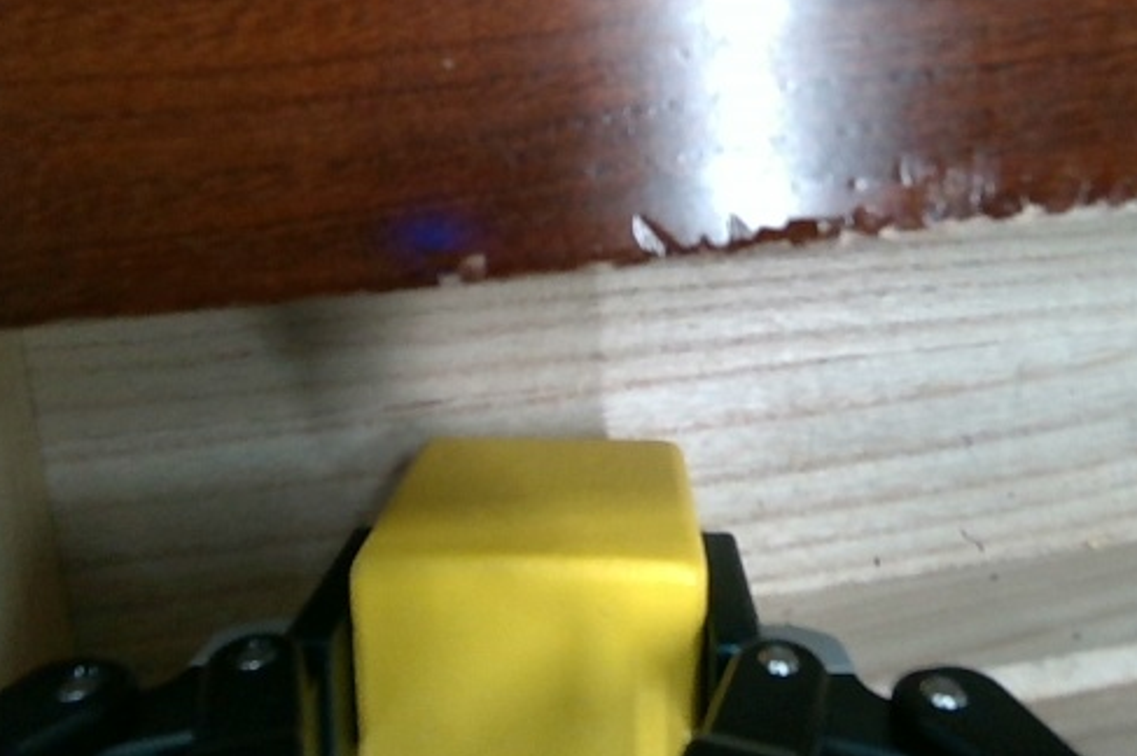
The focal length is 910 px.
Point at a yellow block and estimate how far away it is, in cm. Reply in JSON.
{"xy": [533, 570], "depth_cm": 12.4}
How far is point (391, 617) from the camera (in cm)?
12.3
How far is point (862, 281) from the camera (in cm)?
21.3
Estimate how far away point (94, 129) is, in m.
0.103
